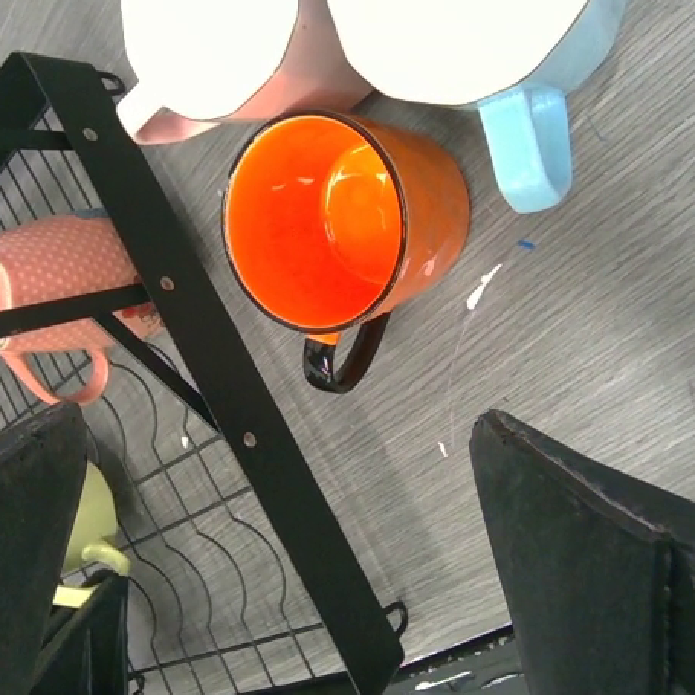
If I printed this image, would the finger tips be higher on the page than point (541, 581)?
yes

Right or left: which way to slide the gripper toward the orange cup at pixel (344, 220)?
right

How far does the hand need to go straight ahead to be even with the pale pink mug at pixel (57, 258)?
15.7 cm

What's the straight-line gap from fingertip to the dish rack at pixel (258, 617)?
32.3 cm

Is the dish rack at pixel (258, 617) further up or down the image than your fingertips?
down

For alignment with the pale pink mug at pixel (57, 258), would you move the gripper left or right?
left

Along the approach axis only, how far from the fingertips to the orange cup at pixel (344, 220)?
18.4 cm

